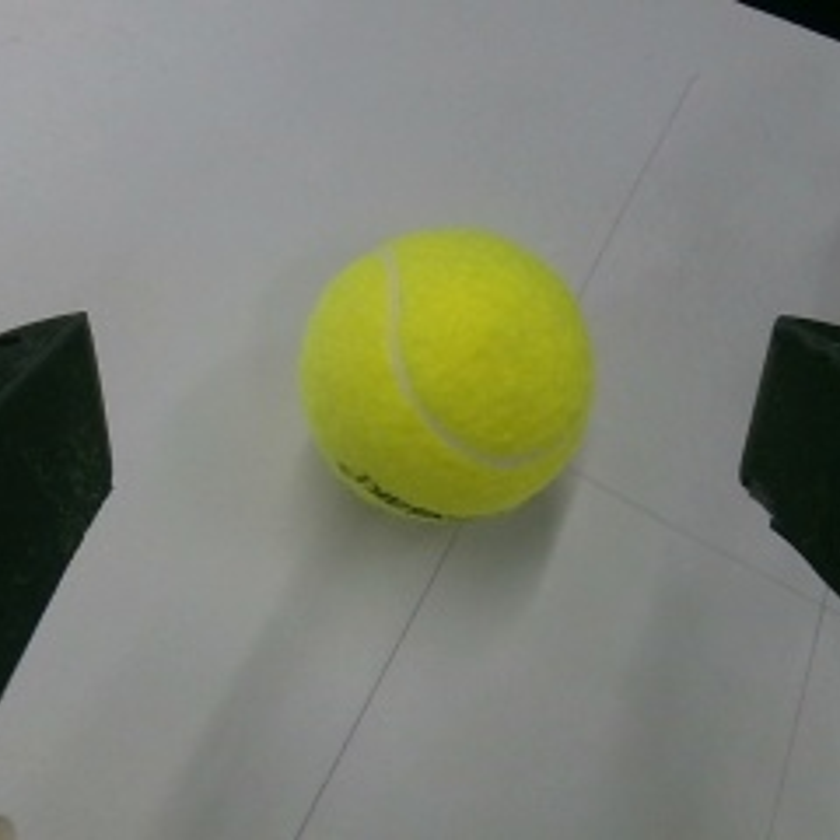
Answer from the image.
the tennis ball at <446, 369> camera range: 0.15m
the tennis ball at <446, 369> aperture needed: 0.06m
